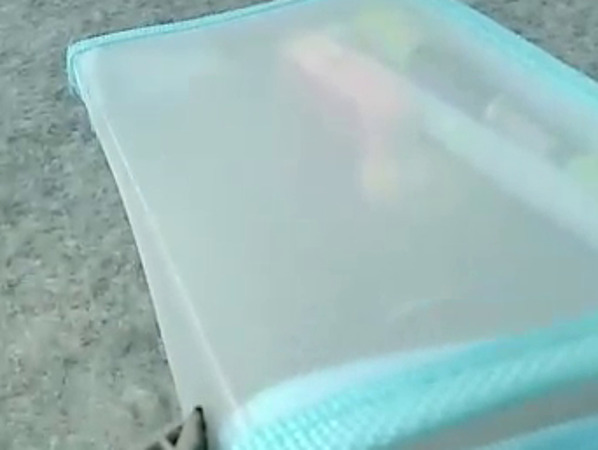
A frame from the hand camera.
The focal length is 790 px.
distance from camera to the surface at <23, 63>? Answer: 294 mm
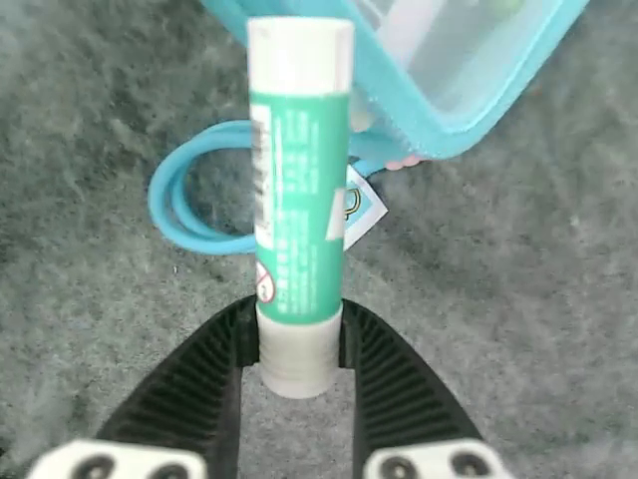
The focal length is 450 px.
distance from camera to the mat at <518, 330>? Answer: 194 mm
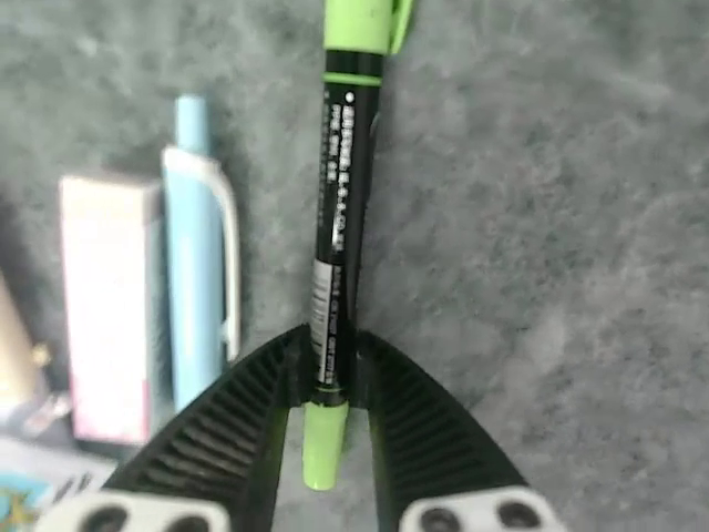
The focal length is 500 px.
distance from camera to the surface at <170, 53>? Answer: 98 mm
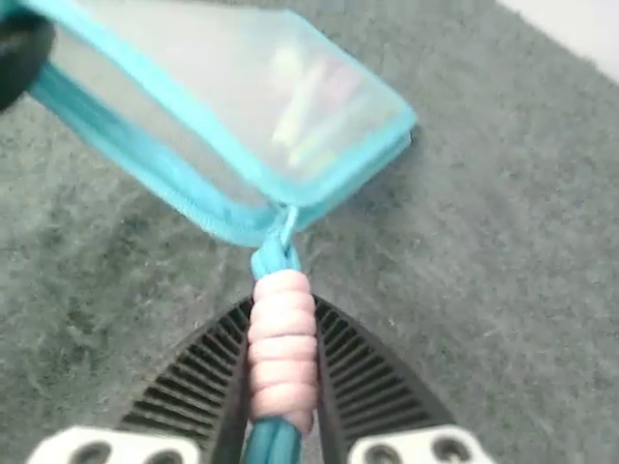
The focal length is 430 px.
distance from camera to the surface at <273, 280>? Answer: 122 mm
